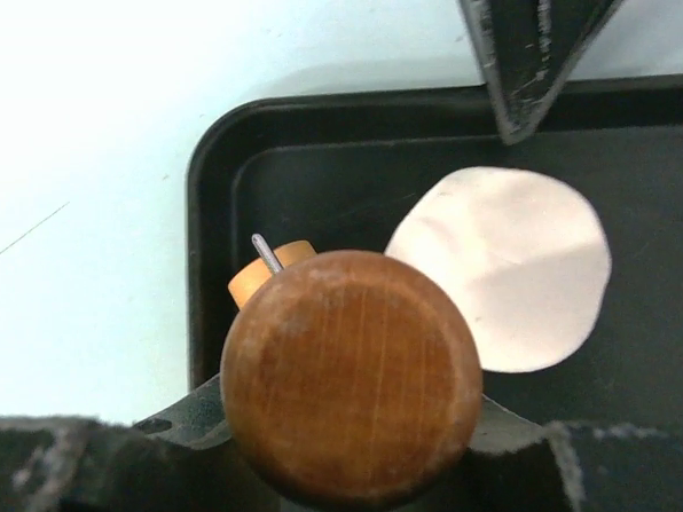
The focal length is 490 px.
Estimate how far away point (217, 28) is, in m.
0.25
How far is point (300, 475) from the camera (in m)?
0.07
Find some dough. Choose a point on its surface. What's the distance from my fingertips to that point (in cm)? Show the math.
Where the fingertips would meet: pixel (338, 334), depth ≈ 14.9 cm
Dough: pixel (503, 269), depth ≈ 22.9 cm
Ahead = object depth - fingertip depth = 22.9 - 14.9 = 8.0 cm
Right of the fingertips ≈ 7.7 cm
Down from the fingertips ≈ -2.1 cm
Distance = √(ahead² + right² + down²) = √(8.0² + 7.7² + (-2.1)²) = 11.3 cm
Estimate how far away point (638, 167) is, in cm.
23.4
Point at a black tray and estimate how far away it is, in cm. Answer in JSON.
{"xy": [308, 149], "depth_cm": 24.2}
